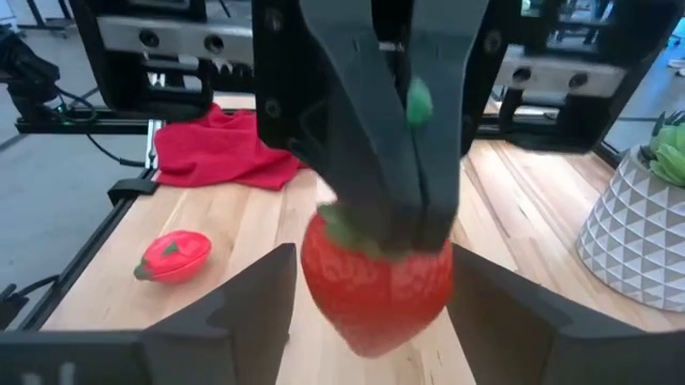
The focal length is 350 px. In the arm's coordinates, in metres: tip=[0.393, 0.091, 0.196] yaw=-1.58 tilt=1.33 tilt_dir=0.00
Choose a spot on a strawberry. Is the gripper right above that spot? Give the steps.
Strawberry: pixel (374, 280)
Going straight down, the gripper lands at: (373, 253)
Gap right in the picture ≈ -0.002 m
Gap up in the picture ≈ -0.023 m
Picture right, in the arm's axes = (cos(yaw), sin(yaw)) = (cos(-1.58), sin(-1.58)) = (-0.009, -1.000)
Picture up, in the arm's axes = (-sin(yaw), cos(yaw)) = (1.000, -0.009)
Move = gap right * picture right + gap up * picture up = -0.002 * (-0.009, -1.000) + (-0.023) * (1.000, -0.009) = (-0.023, 0.002) m
Goal = tip + move = (0.393, 0.091) + (-0.023, 0.002) = (0.370, 0.093) m
Distance to move = sqrt((-0.023)^2 + 0.002^2) = 0.023 m
Lined up (within 0.02 m)? 0.023 >= 0.02, so no
